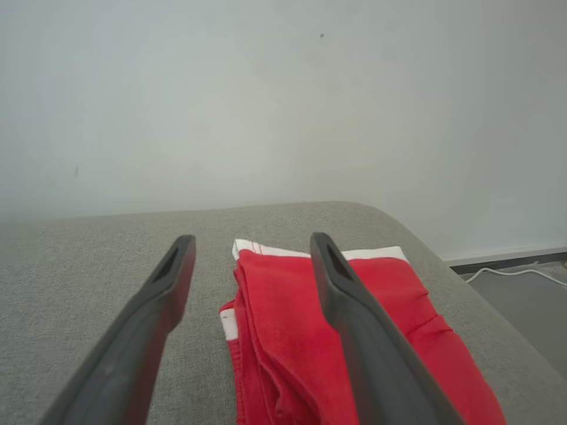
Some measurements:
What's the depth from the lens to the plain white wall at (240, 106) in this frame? Estimated at 43.1 cm.
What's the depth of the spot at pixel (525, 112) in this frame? Estimated at 54.7 cm.
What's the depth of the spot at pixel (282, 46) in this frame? Estimated at 41.1 cm.
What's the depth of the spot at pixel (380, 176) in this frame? Estimated at 53.5 cm.
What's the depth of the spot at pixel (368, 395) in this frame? Estimated at 6.1 cm.
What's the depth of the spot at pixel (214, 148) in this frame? Estimated at 44.8 cm.
